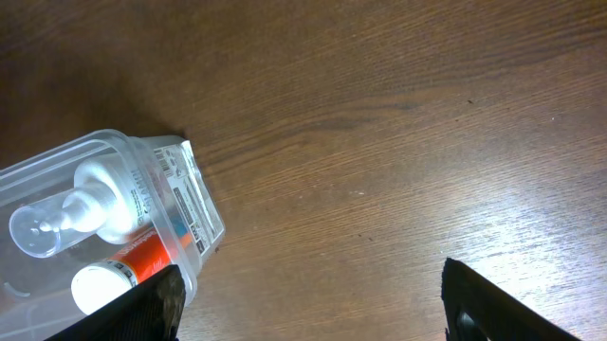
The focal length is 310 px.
how much do i slide the jaws over and up or down so they're lined up on the container at [39, 308]
[cm] No need to be exact. Number only. Positive means right and down.
=> (-31, 23)
Determine whether the white squeeze tube at [100, 208] is within 20 cm of the end-effector fingertips.
=> Yes
What's the approach distance from the fingertips to the container at [39, 308]? [cm] No need to be exact. Number only.
=> 19
